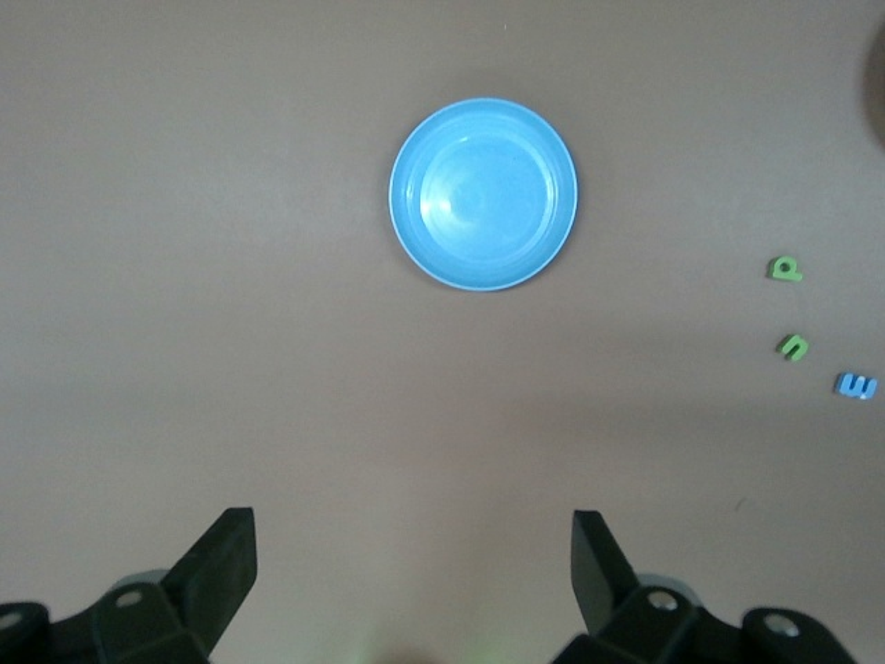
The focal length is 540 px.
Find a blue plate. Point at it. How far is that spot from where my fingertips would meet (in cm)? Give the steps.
Where the fingertips would meet: at (413, 540), depth: about 16.4 cm
Blue plate: at (484, 183), depth: about 58.2 cm
Forward = object depth - fingertip depth = 58.2 - 16.4 = 41.8 cm
Right of the fingertips: about 5.1 cm
Down from the fingertips: about -23.0 cm
Straight-line distance = sqrt(forward^2 + right^2 + down^2) = sqrt(41.8^2 + 5.1^2 + (-23.0)^2) = 48.0 cm
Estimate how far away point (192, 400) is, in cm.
65.3
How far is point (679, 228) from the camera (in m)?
0.584
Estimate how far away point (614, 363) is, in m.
0.612
